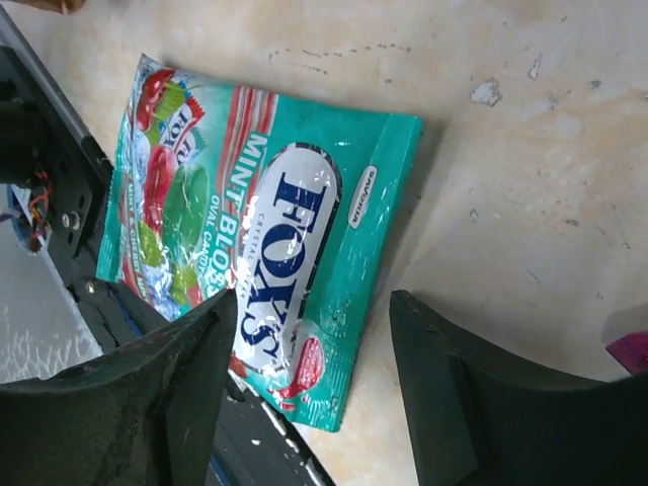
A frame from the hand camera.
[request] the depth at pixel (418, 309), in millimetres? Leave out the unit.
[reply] 121
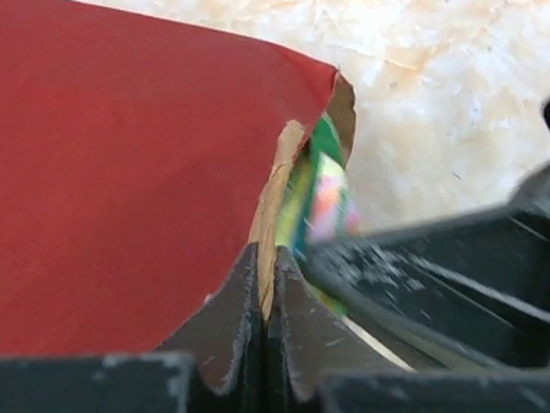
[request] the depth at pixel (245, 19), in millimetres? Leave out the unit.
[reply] 428
